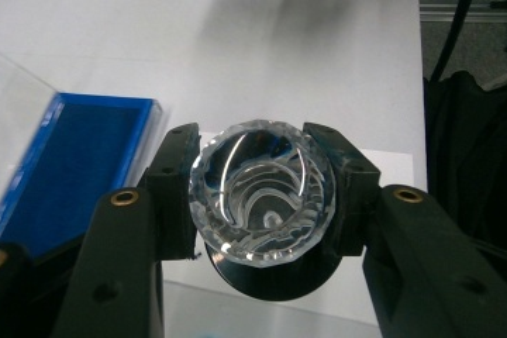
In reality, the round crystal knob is 1.6 inches wide.
